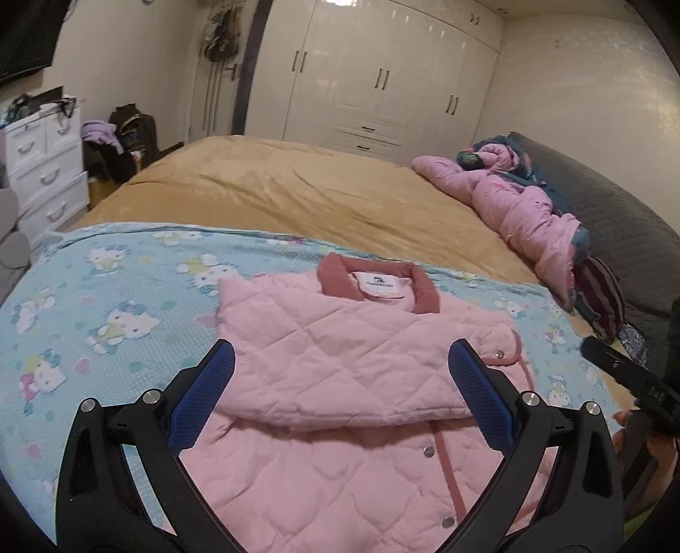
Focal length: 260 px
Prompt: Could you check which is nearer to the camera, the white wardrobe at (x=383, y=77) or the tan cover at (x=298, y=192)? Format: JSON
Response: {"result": "tan cover"}

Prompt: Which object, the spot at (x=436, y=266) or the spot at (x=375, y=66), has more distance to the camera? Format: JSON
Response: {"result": "spot at (x=375, y=66)"}

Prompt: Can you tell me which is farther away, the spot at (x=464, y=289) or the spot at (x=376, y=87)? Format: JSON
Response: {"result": "spot at (x=376, y=87)"}

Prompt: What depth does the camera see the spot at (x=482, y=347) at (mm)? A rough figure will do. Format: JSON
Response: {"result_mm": 344}

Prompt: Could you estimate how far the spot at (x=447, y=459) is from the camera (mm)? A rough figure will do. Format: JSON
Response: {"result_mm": 234}

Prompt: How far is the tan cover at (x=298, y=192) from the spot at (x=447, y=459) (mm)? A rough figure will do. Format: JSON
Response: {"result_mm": 806}

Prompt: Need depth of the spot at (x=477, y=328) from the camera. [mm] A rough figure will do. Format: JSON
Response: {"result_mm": 368}

